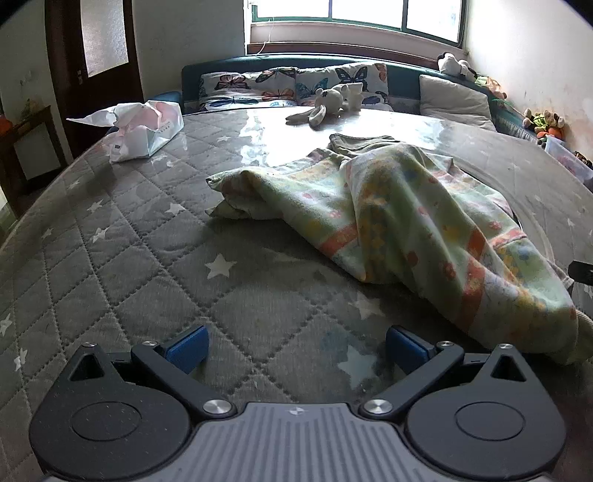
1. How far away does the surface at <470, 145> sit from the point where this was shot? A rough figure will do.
Approximately 41 cm.
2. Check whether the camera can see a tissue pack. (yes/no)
yes
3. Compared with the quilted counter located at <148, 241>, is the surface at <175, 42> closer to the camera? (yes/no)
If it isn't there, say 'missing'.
no
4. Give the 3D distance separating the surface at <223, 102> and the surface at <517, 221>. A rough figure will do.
It comes to 154 cm.
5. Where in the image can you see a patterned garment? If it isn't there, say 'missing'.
<407, 219>
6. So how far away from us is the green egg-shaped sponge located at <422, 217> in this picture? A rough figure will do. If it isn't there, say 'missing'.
missing
